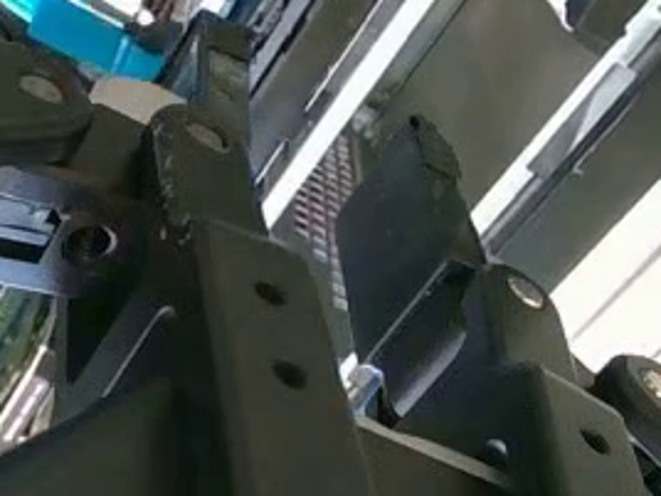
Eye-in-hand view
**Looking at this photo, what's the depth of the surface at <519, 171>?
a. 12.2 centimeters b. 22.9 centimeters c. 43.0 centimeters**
b

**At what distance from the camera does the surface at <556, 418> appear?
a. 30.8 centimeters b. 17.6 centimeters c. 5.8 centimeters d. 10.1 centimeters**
d

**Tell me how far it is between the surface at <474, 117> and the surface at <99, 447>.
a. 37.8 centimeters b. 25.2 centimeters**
b

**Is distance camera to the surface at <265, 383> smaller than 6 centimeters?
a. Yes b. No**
b

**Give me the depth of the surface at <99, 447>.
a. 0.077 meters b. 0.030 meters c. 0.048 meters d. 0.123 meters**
a

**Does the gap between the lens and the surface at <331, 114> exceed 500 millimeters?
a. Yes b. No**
b

